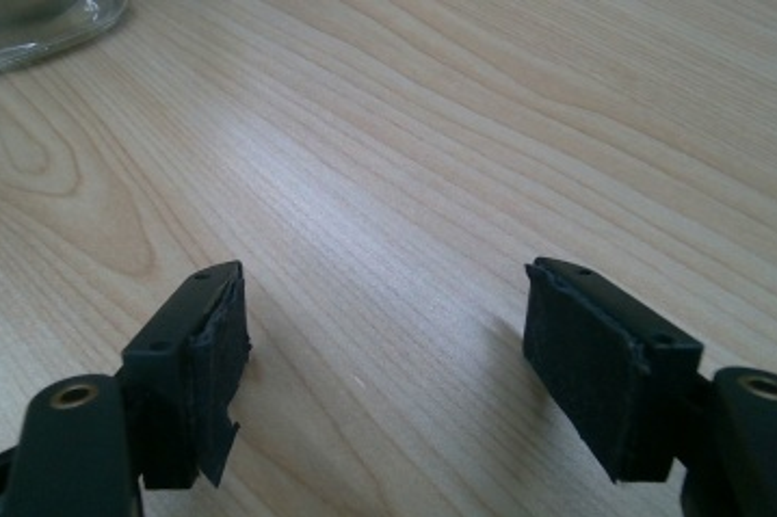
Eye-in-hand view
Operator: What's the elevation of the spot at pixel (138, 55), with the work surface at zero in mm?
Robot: 0 millimetres
